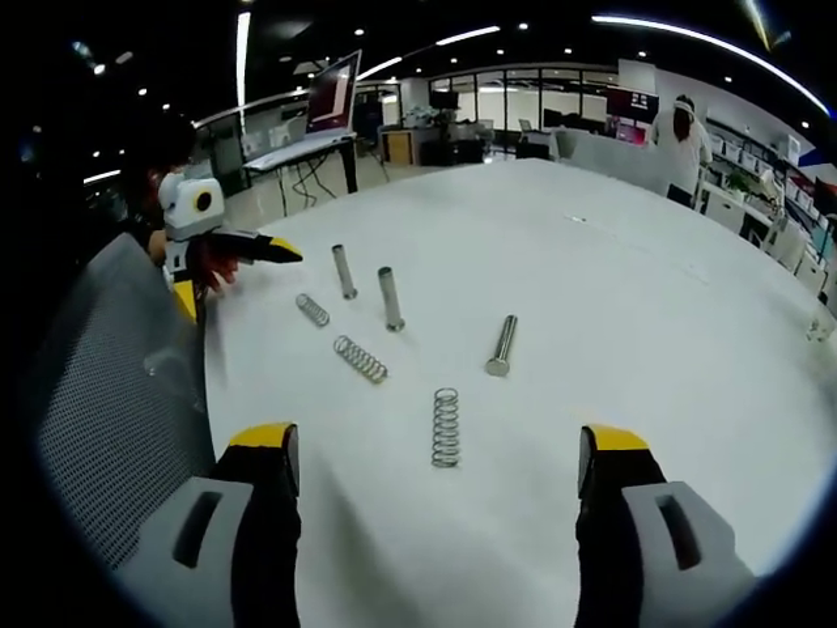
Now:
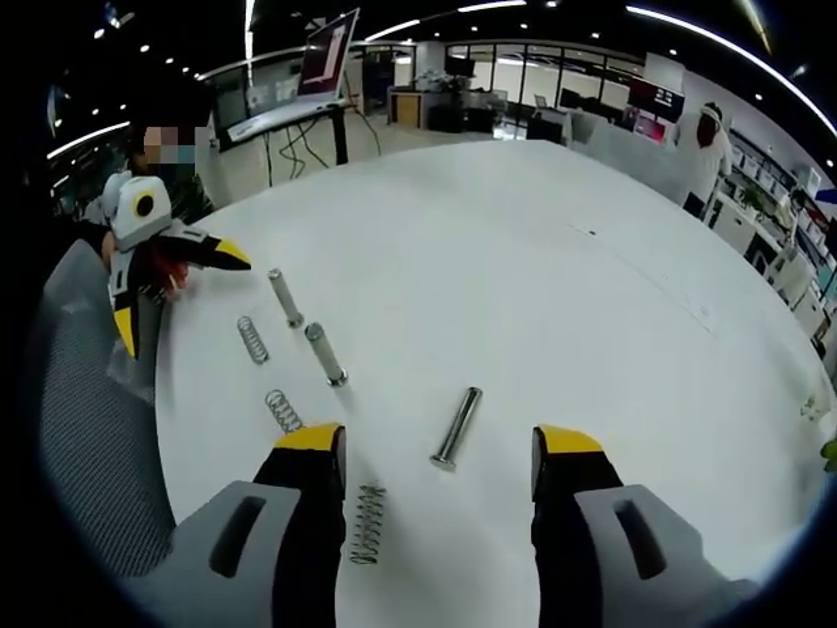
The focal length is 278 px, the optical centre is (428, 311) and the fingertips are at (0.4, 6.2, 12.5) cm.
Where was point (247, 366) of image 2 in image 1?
[309, 330]
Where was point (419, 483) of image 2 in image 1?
[481, 387]
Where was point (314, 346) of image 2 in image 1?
[383, 285]
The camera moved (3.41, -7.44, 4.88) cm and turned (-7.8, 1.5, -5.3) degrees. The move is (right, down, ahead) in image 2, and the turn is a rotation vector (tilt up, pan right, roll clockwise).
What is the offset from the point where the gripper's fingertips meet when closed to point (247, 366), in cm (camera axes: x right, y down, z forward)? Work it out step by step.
In image 1: (309, 330)
Lens distortion: too large to triangulate
Estimated depth ≈ 20.1 cm
Right of the camera ≈ -15.6 cm
Down from the camera ≈ 4.8 cm
Offset = (right, down, depth) - fingertips = (-15.6, 4.8, 20.1) - (0.4, 6.2, 12.5) = (-16.0, -1.4, 7.6) cm
Is that point where the fingertips would close? no
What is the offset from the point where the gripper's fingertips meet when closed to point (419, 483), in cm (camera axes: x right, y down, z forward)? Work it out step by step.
In image 1: (481, 387)
Lens distortion: too large to triangulate
Estimated depth ≈ 14.8 cm
Right of the camera ≈ -0.6 cm
Down from the camera ≈ 10.6 cm
Offset = (right, down, depth) - fingertips = (-0.6, 10.6, 14.8) - (0.4, 6.2, 12.5) = (-1.0, 4.4, 2.3) cm
Is that point where the fingertips would close? no
